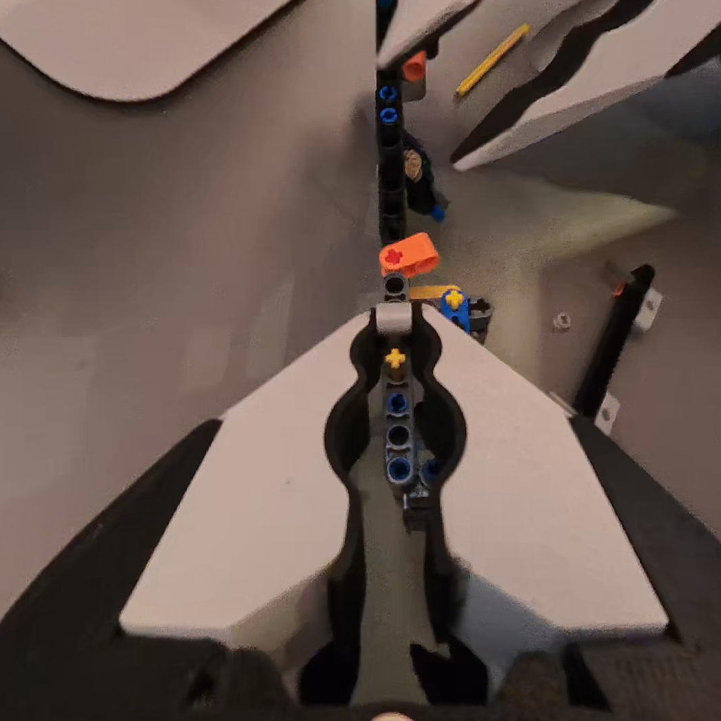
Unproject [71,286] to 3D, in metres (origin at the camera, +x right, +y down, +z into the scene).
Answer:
(-0.090, -0.023, 0.179)

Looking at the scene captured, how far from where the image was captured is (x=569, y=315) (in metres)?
0.248

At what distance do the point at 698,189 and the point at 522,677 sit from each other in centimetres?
33.9

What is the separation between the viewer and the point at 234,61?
22.3 centimetres

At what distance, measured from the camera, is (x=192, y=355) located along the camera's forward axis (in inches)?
7.30

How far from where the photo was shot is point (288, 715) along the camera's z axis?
2.03 inches

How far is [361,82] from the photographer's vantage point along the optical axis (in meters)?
0.243

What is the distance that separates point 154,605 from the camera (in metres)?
0.067

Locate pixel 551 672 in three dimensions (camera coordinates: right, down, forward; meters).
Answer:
(0.020, 0.033, 0.056)

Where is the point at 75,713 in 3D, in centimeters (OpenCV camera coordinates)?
(-2.8, 3.6, 5.7)

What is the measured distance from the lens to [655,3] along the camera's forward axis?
143 mm

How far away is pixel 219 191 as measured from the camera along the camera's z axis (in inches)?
8.07

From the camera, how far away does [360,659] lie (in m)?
0.175
